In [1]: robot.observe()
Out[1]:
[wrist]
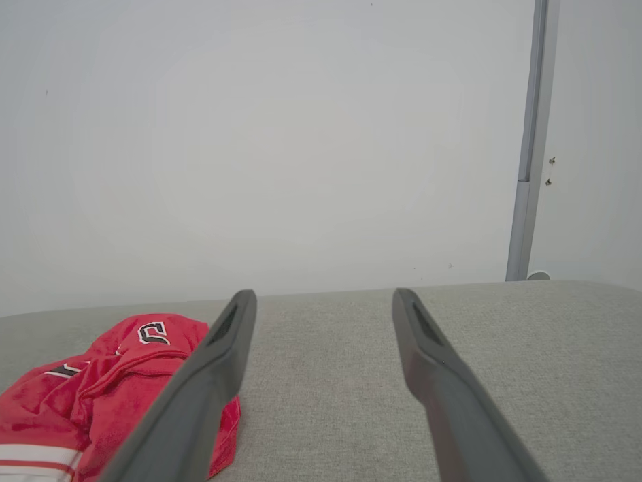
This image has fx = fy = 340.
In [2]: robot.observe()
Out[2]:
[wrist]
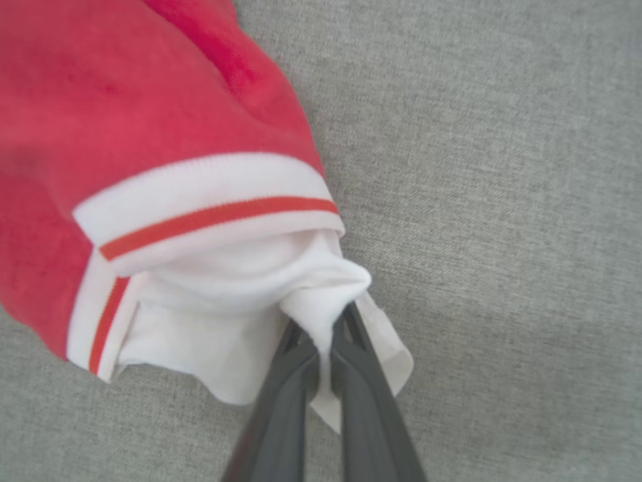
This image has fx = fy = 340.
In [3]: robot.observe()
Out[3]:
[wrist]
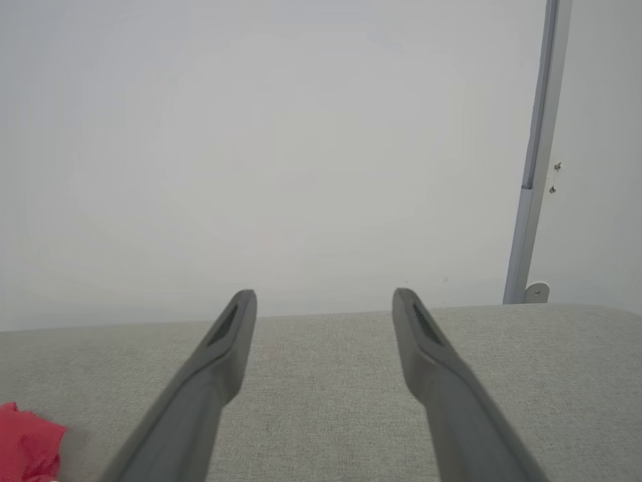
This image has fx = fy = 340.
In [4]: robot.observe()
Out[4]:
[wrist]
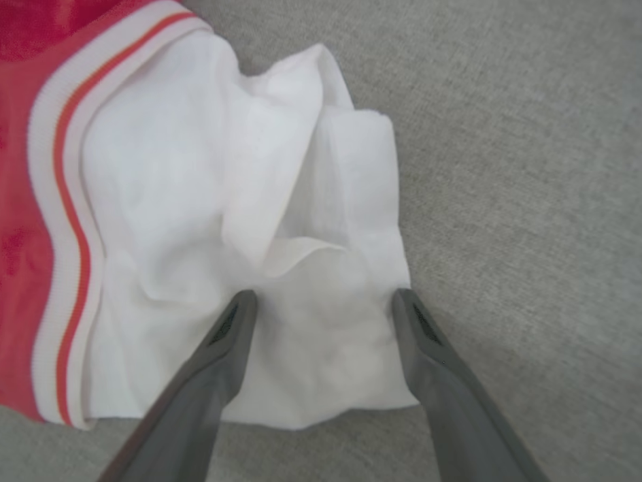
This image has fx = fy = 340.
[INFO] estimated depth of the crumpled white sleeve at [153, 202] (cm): 10.0
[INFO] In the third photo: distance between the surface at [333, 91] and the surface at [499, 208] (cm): 31.7
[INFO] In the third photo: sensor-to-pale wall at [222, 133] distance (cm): 50.2
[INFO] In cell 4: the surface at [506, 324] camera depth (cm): 9.9
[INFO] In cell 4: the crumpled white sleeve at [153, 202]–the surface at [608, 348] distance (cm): 13.9
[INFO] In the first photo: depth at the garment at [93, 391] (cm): 23.9
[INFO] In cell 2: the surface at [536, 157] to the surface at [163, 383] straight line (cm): 15.3
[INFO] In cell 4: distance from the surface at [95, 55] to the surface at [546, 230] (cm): 14.5
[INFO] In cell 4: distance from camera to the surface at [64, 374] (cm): 10.6
